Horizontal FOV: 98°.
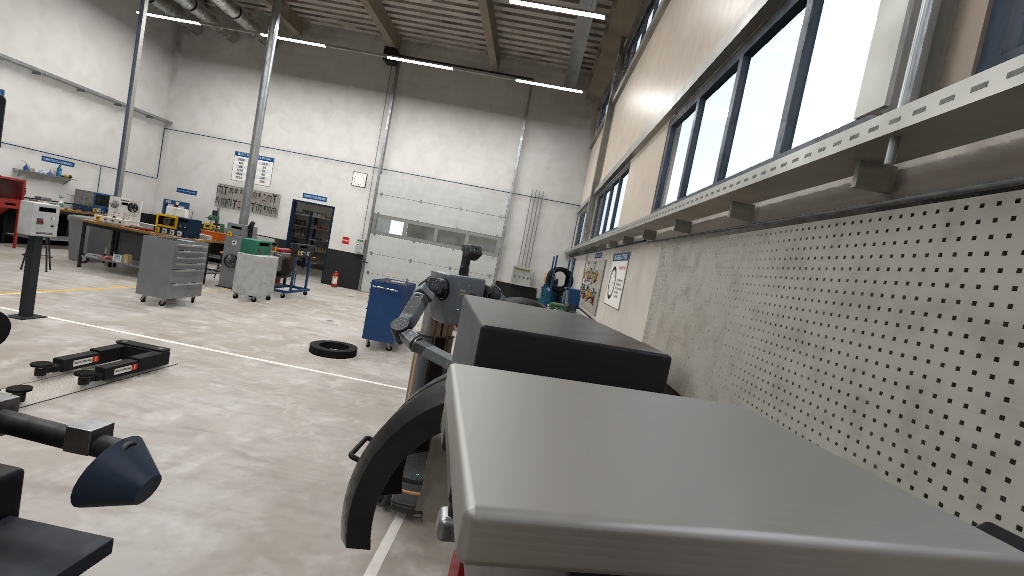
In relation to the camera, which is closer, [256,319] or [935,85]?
[935,85]

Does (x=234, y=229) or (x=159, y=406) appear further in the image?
(x=234, y=229)

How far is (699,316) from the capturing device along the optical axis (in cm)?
255.1

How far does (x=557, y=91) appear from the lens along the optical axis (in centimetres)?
1193.5

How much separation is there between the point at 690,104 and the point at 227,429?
434.3cm

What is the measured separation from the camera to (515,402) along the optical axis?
19.3 centimetres

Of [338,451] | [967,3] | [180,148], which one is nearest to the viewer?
[967,3]

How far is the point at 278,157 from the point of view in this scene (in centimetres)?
1232.9

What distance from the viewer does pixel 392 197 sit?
12.14m

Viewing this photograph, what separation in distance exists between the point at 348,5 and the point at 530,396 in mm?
13217

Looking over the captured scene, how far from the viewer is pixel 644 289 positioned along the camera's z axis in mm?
3929

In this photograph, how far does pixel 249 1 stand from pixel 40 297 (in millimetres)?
9499

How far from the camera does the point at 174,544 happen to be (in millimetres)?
2073

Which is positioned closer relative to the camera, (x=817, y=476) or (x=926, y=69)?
(x=817, y=476)

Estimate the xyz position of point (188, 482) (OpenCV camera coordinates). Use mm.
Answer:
(-1839, 1106, 2548)

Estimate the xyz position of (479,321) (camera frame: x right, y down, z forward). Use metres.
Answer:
(-0.023, 0.023, 0.314)

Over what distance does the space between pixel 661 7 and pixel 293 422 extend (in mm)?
5972

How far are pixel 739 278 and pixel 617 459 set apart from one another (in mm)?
2271

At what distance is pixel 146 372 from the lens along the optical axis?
3.98 m

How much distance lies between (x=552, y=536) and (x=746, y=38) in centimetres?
333.5

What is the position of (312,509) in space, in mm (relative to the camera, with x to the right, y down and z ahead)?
(-1121, 1245, 2519)

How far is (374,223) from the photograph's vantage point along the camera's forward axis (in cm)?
1220.1

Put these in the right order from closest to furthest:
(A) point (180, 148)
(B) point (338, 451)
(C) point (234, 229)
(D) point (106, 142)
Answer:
(B) point (338, 451) → (C) point (234, 229) → (D) point (106, 142) → (A) point (180, 148)
